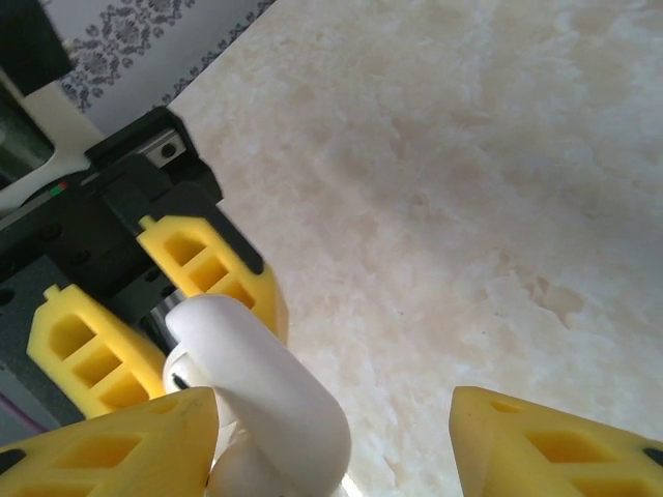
Query: Estimate the camera's range to the lid at (x=259, y=383). In cm, please.
Result: 8.8cm.
Query: From the camera, how far is pixel (x=205, y=335) (cm)?
Result: 9.4cm.
Query: Can you tell me whether pixel (x=596, y=126) or pixel (x=440, y=107) is closer to the camera?
Result: Pixel (x=596, y=126).
Query: Is pixel (x=638, y=153) less than 27cm away from where the picture was taken? (yes/no)
Result: No.
Query: From where this photo was taken, how far away is pixel (x=78, y=149) (cm)?
Result: 13.3cm.
Query: Distance of the lid at (x=259, y=383) relative to pixel (x=171, y=203) (cm)?
Result: 6.8cm.
